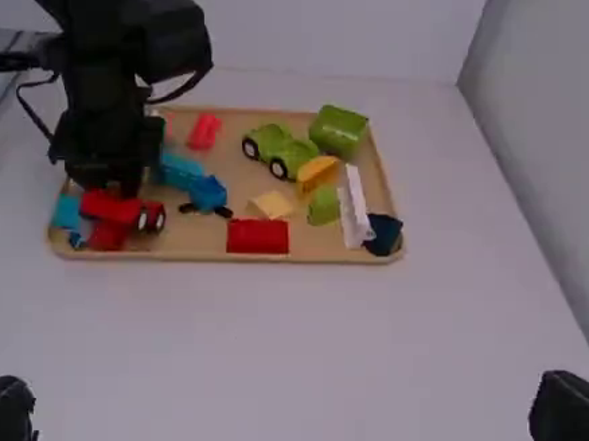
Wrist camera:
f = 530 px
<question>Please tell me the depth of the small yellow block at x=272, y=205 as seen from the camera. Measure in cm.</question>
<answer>58.7</answer>
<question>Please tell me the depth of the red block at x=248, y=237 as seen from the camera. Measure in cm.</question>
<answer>54.6</answer>
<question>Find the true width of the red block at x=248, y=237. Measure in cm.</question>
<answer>3.6</answer>
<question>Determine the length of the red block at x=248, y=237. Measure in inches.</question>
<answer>2.5</answer>
